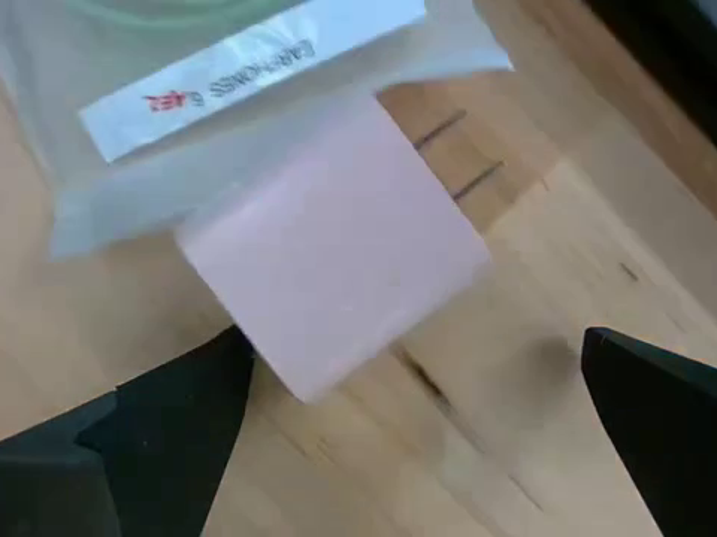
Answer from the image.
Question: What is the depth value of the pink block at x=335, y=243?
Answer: ~3.3 inches

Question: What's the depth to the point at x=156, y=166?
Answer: ~4.2 inches

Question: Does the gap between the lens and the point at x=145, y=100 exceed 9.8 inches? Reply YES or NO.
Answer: NO

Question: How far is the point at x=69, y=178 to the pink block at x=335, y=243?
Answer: ~2.5 inches

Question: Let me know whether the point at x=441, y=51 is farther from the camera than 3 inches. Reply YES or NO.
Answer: YES

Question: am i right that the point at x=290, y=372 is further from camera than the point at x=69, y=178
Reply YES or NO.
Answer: NO

